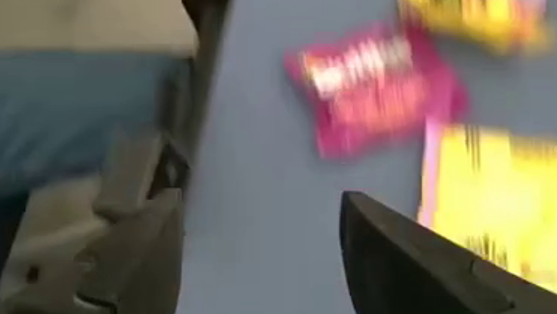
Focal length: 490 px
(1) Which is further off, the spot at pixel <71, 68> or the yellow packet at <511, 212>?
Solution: Probably the spot at pixel <71, 68>.
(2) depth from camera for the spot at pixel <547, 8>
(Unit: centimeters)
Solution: It's about 28.1 centimeters away.
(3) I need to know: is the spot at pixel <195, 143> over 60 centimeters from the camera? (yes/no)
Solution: No.
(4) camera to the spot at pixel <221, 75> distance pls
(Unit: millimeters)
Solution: Estimated at 289 millimeters.
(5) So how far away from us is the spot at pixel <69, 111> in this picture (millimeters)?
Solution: About 485 millimeters.
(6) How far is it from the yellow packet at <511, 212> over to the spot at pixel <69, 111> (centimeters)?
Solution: 41.3 centimeters or so.
